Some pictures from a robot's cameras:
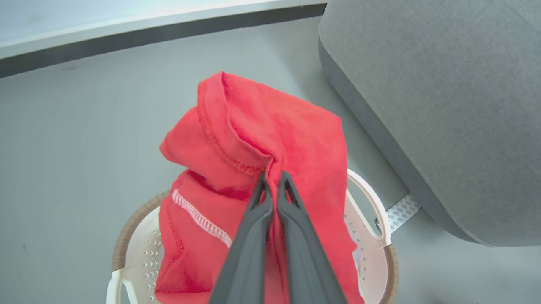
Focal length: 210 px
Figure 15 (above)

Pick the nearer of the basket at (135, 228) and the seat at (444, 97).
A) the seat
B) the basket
B

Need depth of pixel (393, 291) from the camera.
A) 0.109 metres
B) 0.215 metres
B

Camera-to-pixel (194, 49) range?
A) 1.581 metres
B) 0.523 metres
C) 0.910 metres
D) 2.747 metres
B

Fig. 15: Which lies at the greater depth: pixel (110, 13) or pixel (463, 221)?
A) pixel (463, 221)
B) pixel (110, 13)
B

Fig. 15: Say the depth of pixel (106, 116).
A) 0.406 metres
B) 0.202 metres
A

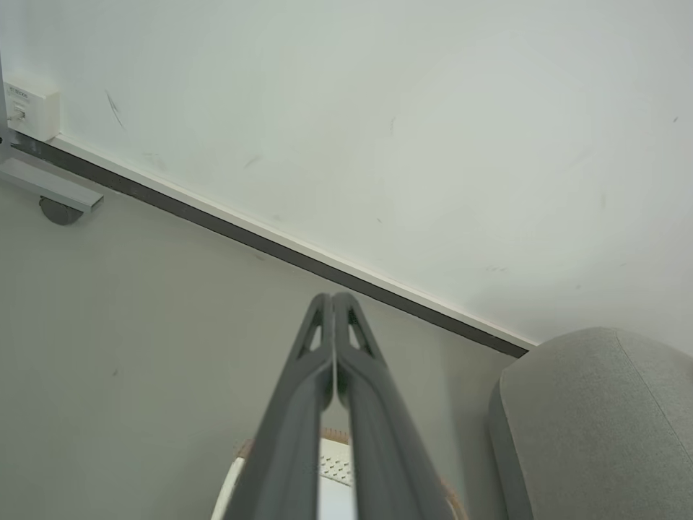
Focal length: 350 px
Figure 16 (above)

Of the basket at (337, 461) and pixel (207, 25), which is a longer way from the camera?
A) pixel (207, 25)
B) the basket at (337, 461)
A

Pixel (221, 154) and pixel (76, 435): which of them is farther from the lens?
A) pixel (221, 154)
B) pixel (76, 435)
A

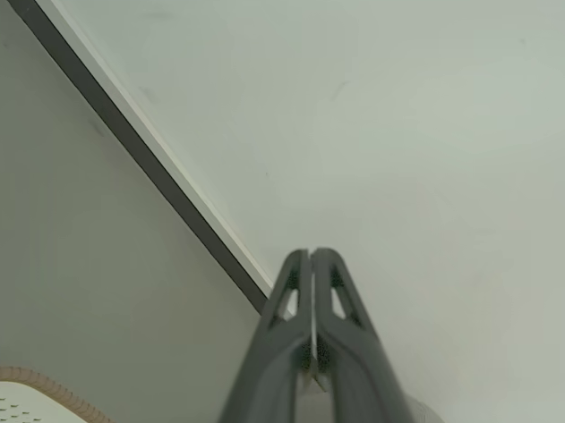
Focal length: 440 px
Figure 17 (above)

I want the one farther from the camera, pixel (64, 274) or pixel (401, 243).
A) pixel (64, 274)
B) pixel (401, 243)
B

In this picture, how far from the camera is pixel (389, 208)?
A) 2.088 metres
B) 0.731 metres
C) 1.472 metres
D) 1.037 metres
B

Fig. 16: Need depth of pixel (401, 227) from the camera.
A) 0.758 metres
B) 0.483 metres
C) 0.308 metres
A

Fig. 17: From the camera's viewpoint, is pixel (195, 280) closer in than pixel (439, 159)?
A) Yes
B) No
B

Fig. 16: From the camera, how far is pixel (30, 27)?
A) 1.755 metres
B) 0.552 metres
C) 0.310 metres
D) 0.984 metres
B

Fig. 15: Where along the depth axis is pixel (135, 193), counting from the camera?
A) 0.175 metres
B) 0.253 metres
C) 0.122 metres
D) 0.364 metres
D

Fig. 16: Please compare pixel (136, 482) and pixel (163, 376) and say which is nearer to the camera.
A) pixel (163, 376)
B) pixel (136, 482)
B

